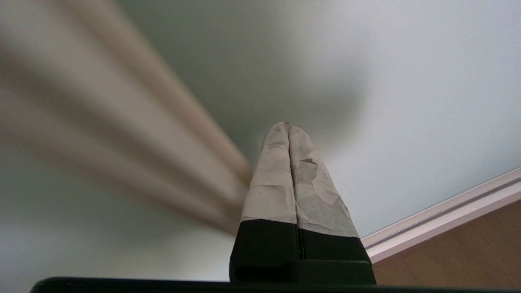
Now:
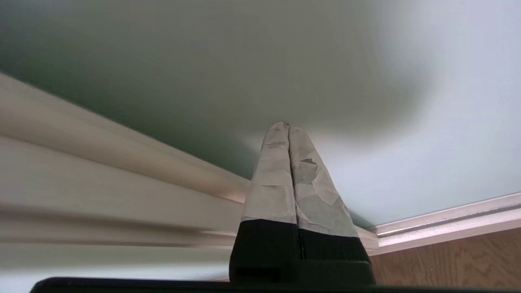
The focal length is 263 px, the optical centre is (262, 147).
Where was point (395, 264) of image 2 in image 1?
out of view
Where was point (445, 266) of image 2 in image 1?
out of view
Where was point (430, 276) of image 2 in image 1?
out of view
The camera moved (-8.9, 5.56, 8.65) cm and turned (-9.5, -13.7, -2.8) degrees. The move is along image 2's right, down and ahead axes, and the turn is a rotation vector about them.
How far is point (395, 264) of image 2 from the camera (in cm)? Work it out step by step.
Same point in image 1: out of view, so can't triangulate
Estimated depth ≈ 59.0 cm
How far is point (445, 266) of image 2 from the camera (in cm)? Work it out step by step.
Same point in image 1: out of view, so can't triangulate
Estimated depth ≈ 54.8 cm
